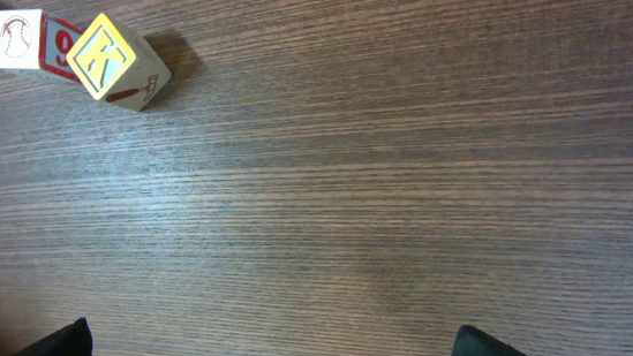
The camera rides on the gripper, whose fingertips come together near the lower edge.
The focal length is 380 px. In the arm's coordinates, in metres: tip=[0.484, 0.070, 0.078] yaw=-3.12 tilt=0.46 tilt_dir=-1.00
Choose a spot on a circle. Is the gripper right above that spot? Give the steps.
Circle: pixel (15, 36)
Going straight down, the gripper lands at: (319, 272)
Gap right in the picture ≈ -0.152 m
Gap up in the picture ≈ 0.116 m
Picture right, in the arm's axes = (cos(yaw), sin(yaw)) = (cos(-3.12), sin(-3.12)) = (-1.000, -0.022)
Picture up, in the arm's axes = (-sin(yaw), cos(yaw)) = (0.022, -1.000)
Move = gap right × picture right + gap up × picture up = -0.152 × (-1.000, -0.022) + 0.116 × (0.022, -1.000) = (0.155, -0.113) m
Goal = tip + move = (0.484, 0.070) + (0.155, -0.113) = (0.639, -0.043) m
Distance to move = √(0.155² + (-0.113)²) = 0.192 m
Lined up (within 0.02 m)? 0.192 ≥ 0.02, so no
